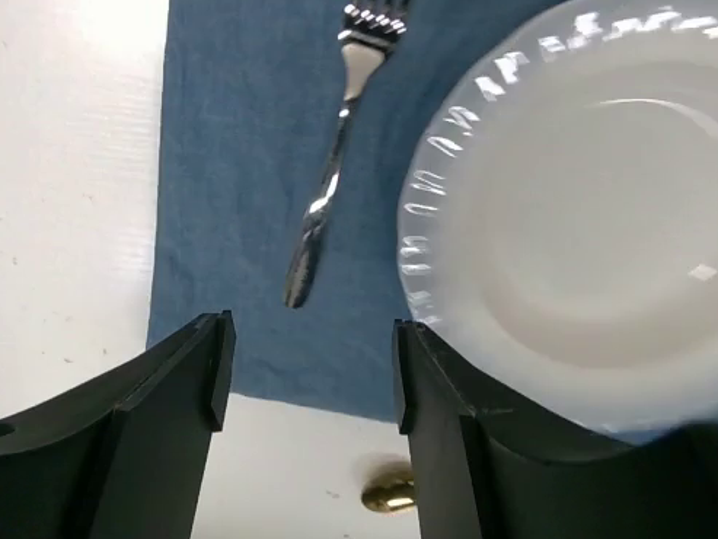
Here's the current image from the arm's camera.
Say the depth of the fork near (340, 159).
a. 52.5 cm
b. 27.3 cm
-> b. 27.3 cm
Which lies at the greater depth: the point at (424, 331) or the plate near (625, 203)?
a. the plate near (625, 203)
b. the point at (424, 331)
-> a. the plate near (625, 203)
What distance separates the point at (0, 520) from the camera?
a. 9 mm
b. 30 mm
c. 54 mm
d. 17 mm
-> c. 54 mm
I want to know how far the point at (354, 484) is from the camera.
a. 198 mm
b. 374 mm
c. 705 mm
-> b. 374 mm
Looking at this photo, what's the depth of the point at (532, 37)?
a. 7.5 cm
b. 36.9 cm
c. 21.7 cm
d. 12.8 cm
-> c. 21.7 cm
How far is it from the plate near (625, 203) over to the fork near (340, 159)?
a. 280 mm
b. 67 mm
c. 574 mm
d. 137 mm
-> d. 137 mm
